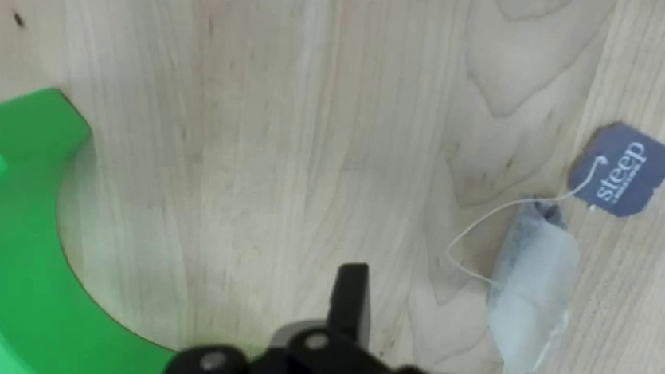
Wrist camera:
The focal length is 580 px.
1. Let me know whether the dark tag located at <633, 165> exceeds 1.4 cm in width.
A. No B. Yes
B
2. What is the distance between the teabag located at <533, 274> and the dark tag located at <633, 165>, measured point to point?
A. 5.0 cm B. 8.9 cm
A
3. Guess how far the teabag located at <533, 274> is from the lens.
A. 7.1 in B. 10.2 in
A
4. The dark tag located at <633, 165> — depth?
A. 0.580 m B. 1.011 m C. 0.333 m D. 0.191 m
D
